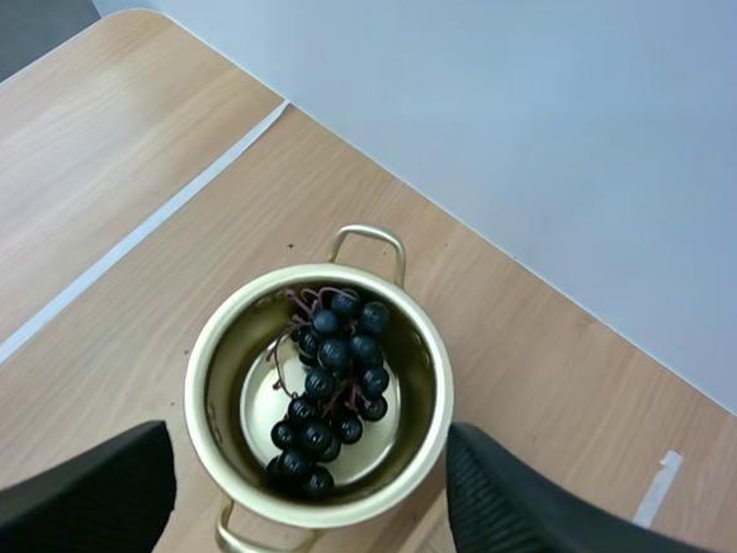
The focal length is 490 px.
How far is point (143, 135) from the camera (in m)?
0.456
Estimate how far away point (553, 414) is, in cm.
38.0
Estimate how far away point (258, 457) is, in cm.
34.9
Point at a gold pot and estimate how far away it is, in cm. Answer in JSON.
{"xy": [232, 405], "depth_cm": 35.0}
